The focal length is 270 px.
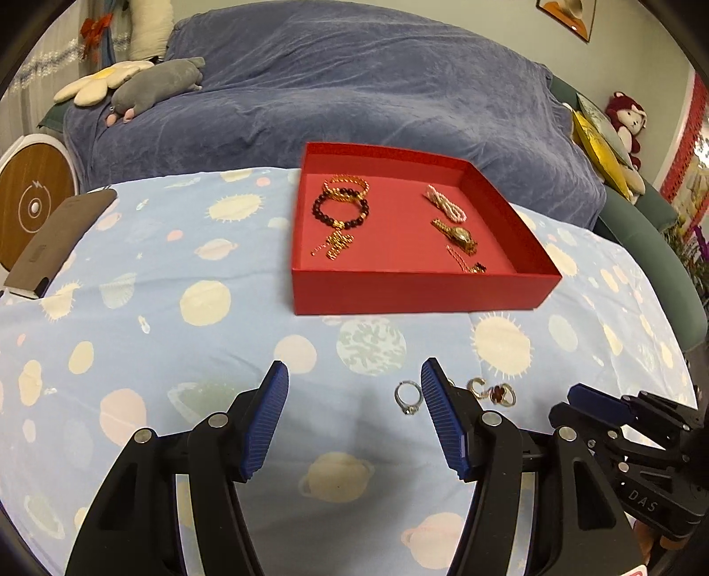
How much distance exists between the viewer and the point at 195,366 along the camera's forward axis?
164 mm

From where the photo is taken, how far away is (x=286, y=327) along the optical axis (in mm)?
197

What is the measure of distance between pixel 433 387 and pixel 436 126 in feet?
2.703

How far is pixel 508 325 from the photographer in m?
0.228

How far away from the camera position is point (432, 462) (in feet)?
0.482

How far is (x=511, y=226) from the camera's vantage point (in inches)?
10.89

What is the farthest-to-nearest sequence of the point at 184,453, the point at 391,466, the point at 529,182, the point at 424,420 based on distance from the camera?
the point at 529,182 > the point at 424,420 > the point at 391,466 > the point at 184,453

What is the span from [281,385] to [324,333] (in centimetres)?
9.1

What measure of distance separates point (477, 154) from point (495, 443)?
879mm

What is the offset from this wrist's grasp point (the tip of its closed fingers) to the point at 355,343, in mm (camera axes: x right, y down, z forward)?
(0, -2, 66)

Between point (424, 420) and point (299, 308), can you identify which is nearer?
point (424, 420)

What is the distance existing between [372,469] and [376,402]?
4.5 cm

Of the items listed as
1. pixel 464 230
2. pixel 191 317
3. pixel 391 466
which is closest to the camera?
pixel 391 466

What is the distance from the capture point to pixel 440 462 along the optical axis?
0.482 ft

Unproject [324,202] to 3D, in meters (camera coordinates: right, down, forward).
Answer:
(-0.037, -0.111, 0.306)

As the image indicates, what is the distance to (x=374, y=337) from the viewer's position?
20.2 cm

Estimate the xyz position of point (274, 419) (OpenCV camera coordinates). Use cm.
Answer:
(-3.1, 4.6, 9.2)

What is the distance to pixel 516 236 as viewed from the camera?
26.8 cm

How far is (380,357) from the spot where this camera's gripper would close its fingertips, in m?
0.065

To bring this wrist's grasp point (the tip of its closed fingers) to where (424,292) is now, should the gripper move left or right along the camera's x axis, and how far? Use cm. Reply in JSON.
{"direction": "right", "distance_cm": 5.0}

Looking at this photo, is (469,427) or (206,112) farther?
(206,112)

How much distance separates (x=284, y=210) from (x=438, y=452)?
0.274 m

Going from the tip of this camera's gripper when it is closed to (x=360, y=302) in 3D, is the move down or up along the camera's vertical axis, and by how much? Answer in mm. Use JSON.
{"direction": "up", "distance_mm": 32}

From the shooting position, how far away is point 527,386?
189 millimetres

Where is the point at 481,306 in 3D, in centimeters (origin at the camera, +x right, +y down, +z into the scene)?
(11.1, 0.8, 22.5)

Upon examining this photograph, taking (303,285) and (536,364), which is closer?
(303,285)

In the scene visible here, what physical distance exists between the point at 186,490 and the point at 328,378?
123 mm
